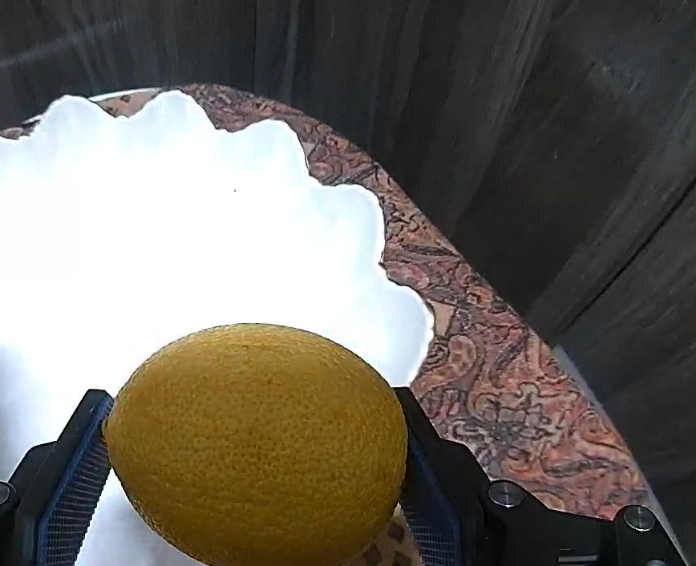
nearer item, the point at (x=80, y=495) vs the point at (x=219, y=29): The point at (x=80, y=495)
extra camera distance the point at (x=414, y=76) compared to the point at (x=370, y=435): 270 mm
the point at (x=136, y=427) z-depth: 81 mm
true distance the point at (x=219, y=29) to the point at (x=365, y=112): 165 mm
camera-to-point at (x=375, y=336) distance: 213 mm
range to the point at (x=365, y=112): 428 mm
